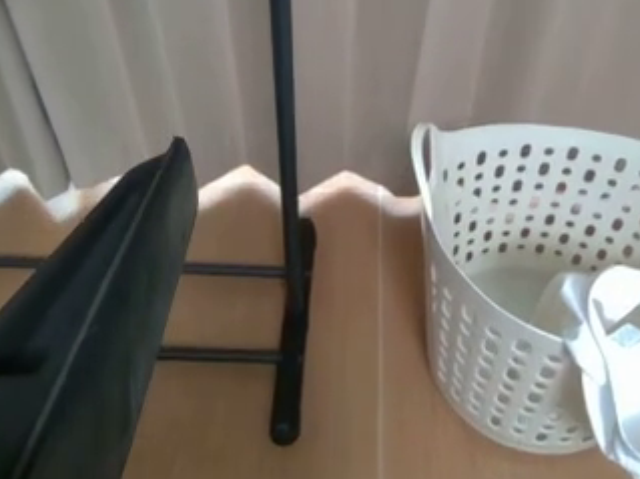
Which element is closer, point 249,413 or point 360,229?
point 249,413

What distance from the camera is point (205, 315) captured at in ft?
3.522

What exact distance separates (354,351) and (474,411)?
223mm

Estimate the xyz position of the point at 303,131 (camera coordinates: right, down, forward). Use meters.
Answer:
(-0.025, -0.197, 1.162)

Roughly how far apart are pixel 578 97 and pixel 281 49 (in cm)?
62.4

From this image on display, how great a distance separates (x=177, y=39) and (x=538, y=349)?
2.354ft

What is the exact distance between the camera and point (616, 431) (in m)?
0.603

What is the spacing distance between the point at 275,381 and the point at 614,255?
22.74 inches

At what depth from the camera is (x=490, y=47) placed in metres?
1.004

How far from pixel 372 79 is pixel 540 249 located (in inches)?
16.24

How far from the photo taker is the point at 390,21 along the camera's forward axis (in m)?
0.993

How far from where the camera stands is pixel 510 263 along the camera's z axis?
1097mm

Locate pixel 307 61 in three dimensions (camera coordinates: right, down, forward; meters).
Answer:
(-0.017, -0.296, 1.054)

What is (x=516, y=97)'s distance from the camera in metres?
1.074

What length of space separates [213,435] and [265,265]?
1.051 feet

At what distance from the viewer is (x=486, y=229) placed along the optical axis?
103.4 cm

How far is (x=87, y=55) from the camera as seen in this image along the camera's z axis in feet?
3.469

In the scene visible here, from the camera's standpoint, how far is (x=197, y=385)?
3.224ft

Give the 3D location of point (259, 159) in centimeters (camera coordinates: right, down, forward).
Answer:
(-10.9, -15.4, 123.4)
